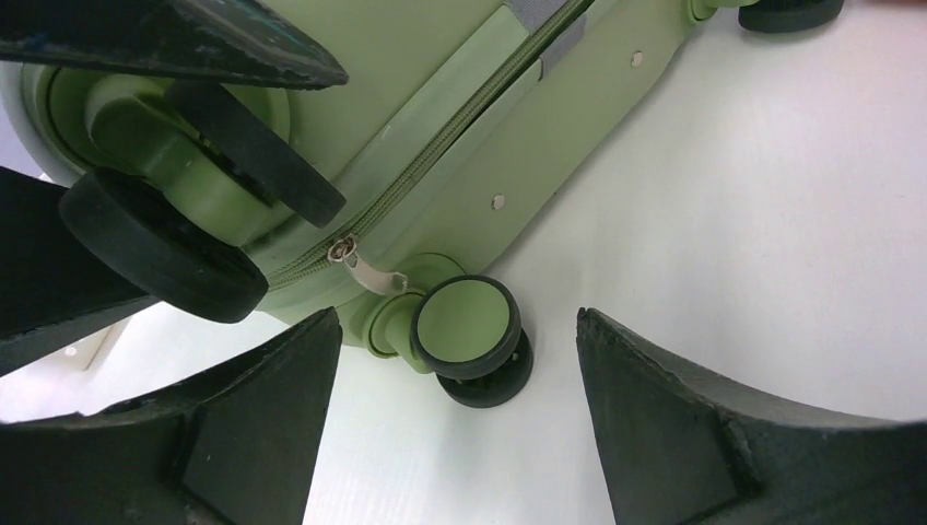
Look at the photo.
Query: To get the zip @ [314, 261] over to the caster wheel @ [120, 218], would it have to go right or left in the image?
Result: left
Query: To place the sage-green suitcase @ [493, 84] at the zip, which direction across the image would it travel, left or right?
Result: left
Query: Considering only the image's vertical axis, to reach the sage-green suitcase @ [493, 84], which way does the caster wheel need to move?
Result: up
Query: In this photo, which way must the sage-green suitcase @ [493, 84] travel vertically to reach the zip: up or down?
Result: down
Query: From the camera's point of view, does the sage-green suitcase @ [493, 84] need to move closer or farther to get to the caster wheel?
Result: closer
Query: Using the zip as the baseline, is the caster wheel farther from the camera or closer to it?
Result: closer
